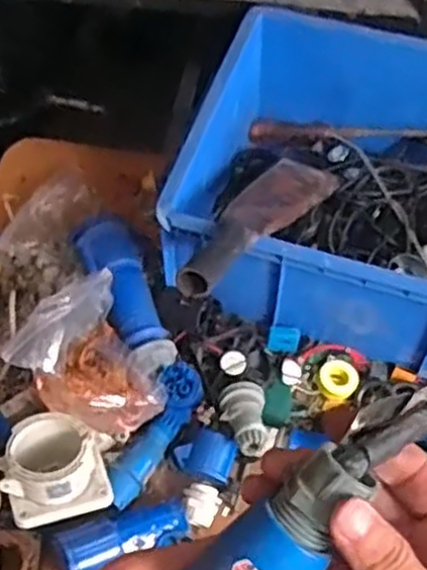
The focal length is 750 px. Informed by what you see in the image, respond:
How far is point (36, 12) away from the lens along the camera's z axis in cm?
184.8

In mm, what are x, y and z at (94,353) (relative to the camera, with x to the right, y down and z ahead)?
(-125, 73, 783)

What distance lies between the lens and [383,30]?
3.414 feet

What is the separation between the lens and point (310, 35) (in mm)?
1059

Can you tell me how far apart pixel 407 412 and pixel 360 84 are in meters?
0.860

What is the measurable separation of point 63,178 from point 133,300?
0.902 feet

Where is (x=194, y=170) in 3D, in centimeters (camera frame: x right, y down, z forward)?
(-2.3, -12.5, 90.5)

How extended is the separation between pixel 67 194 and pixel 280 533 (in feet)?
2.846

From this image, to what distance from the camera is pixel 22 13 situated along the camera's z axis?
1.845 metres

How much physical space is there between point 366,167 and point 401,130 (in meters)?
0.111

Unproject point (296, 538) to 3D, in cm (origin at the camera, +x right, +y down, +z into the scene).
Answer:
(3.2, 9.6, 27.4)

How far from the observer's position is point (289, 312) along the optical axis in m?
0.913

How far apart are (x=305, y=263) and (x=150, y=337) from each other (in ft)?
0.668

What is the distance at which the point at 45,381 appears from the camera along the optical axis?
78.2cm

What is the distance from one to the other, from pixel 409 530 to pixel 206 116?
68.4 centimetres

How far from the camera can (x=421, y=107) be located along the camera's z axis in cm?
106.3

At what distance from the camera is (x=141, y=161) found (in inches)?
44.18

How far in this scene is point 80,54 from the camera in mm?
1916
